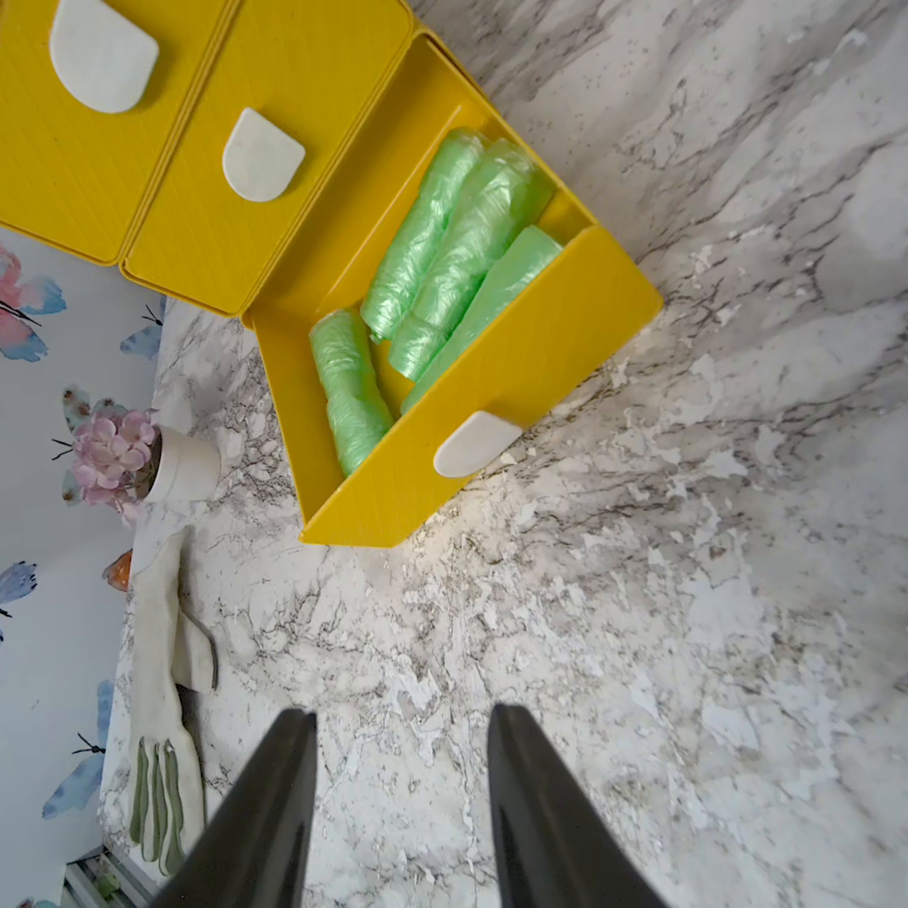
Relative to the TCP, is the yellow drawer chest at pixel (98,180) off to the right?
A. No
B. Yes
A
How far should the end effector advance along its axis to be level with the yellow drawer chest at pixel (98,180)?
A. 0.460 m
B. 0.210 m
B
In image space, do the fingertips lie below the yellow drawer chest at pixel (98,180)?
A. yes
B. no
A
